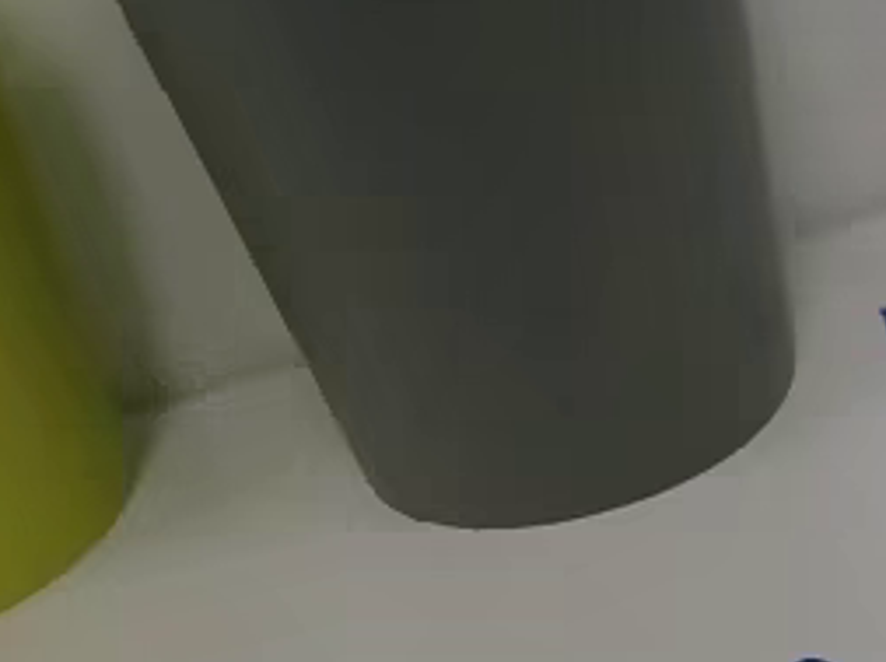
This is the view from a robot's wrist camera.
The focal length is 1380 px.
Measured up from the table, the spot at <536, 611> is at 0.0cm.
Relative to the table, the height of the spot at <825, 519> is 0.0cm.
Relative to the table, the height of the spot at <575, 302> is 7.2cm.
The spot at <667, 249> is 7.6cm above the table.
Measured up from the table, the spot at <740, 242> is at 6.3cm.
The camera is 22.5cm above the table.
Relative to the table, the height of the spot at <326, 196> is 12.4cm.
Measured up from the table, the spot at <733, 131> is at 9.5cm.
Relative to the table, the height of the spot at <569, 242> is 9.1cm.
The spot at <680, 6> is 14.0cm above the table.
